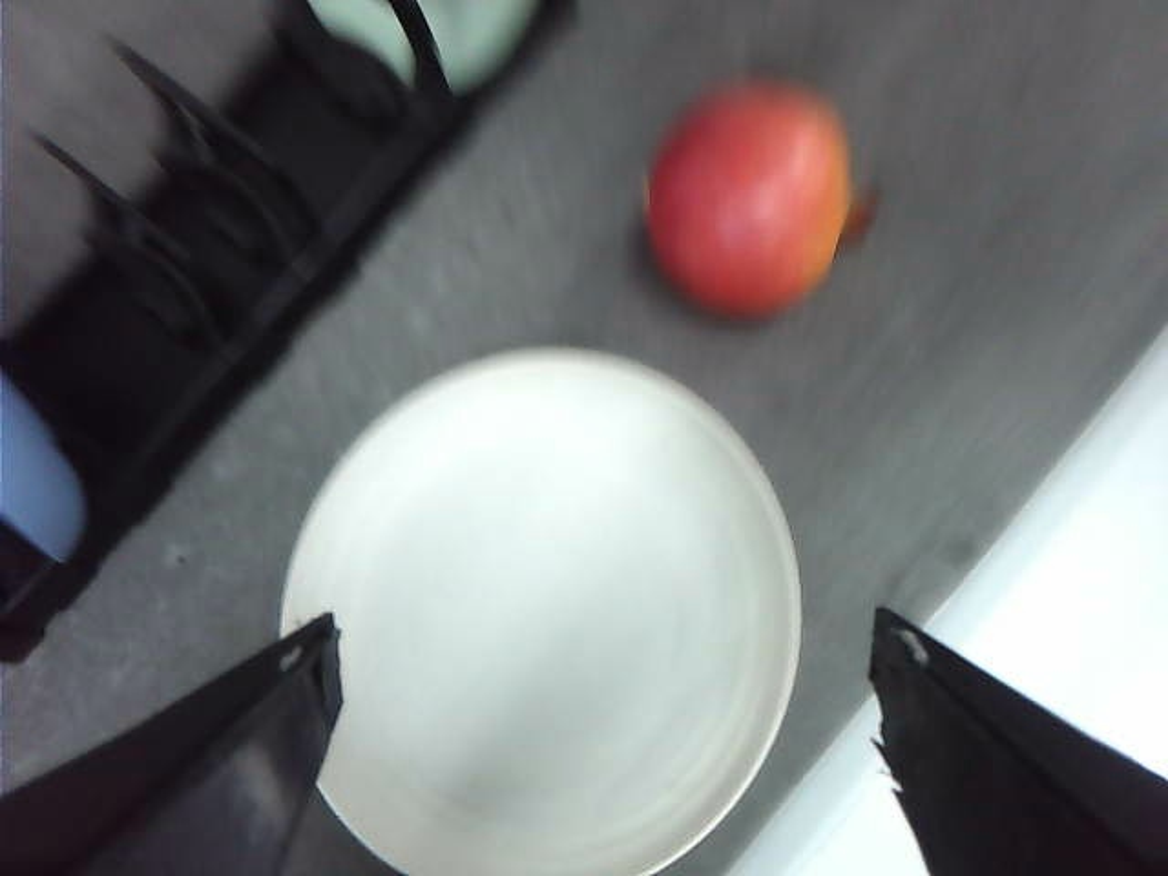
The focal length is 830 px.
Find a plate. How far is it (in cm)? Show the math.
Location: (541, 603)
Edge pixels: (281, 612), (800, 612)
Apparent size = 800 - 281 = 519 px
Physical size ≈ 20.2 cm
Depth = focal length * physical size / apparent size = 830 * 20.2 / 519 = 32.3 cm
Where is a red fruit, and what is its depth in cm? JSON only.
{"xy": [750, 198], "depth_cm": 29.1}
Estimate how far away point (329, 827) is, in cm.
32.7
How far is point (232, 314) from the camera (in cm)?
36.8
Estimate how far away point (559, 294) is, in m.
0.366
